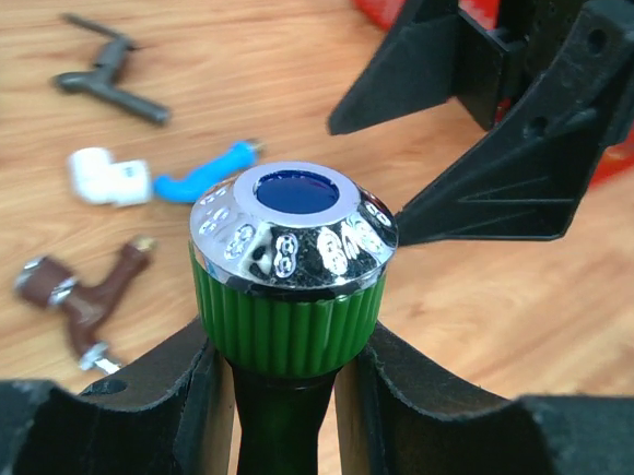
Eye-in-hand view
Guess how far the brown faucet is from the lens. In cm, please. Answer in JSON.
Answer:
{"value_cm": 33.9}
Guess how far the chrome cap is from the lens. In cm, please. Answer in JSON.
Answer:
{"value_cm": 7.9}
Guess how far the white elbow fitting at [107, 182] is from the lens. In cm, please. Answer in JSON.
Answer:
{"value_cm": 38.4}
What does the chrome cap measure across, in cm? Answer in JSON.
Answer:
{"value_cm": 3.8}
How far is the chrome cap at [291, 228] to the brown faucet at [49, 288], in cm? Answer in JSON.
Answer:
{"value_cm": 31.5}
